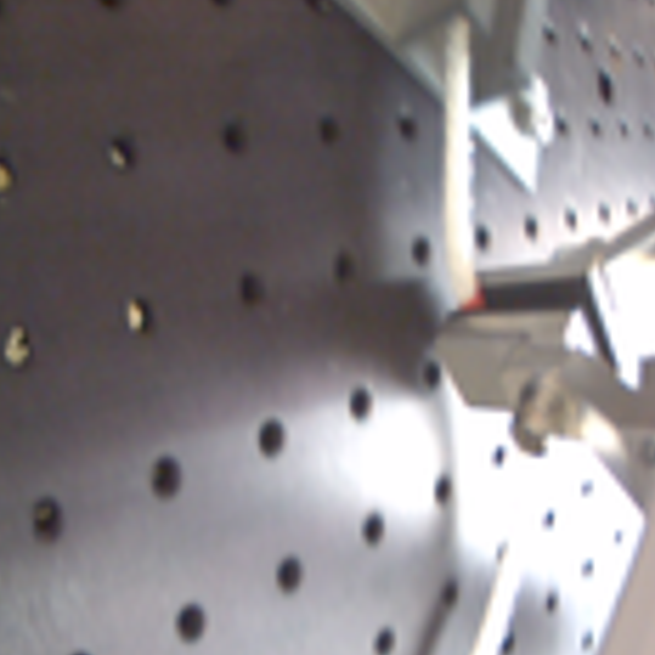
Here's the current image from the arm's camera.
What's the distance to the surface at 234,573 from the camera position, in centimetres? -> about 12.1 centimeters
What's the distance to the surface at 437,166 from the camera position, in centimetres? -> about 15.3 centimeters
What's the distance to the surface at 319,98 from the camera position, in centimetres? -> about 13.2 centimeters
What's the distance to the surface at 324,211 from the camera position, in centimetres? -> about 13.3 centimeters
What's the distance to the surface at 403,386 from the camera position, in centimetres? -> about 14.7 centimeters
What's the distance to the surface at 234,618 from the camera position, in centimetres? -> about 12.1 centimeters
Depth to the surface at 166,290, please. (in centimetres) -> about 11.3 centimeters
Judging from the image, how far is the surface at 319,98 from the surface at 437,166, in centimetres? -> about 3.8 centimeters
